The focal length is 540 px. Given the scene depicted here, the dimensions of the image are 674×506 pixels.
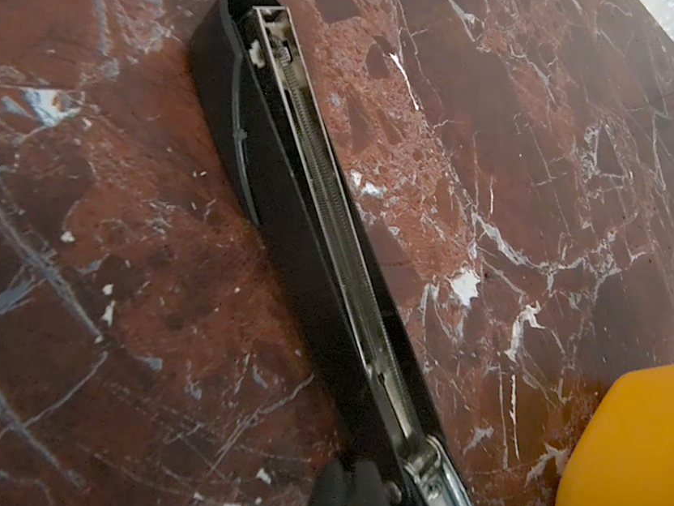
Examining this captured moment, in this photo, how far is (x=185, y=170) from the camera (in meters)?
0.162

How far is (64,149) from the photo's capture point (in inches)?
5.52

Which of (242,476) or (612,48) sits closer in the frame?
(242,476)

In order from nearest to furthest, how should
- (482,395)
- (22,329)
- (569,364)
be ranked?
1. (22,329)
2. (482,395)
3. (569,364)

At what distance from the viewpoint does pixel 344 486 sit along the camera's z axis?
91mm

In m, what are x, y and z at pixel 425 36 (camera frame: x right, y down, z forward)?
(0.045, -0.103, 0.265)

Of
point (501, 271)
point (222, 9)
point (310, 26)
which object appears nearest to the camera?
point (222, 9)

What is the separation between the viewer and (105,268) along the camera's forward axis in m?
0.142

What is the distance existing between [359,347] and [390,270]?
2.25 inches

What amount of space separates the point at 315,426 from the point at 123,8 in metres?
0.132

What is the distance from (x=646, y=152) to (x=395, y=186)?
33.4 cm

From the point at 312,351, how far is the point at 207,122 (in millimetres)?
75

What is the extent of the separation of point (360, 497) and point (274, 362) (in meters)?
0.086

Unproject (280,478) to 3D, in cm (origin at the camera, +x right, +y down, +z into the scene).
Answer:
(-1.6, 5.9, 16.4)

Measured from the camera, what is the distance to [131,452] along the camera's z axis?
13.9 cm

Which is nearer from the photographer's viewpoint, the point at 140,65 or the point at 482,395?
the point at 140,65

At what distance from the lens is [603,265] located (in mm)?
340

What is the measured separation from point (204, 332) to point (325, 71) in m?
0.108

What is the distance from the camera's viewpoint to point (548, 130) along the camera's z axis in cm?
33.5

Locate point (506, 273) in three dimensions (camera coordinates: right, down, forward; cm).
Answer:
(8.2, 0.8, 26.6)

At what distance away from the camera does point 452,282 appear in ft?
0.773

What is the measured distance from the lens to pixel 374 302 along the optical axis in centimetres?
16.6

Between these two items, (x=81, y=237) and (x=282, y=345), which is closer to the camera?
(x=81, y=237)
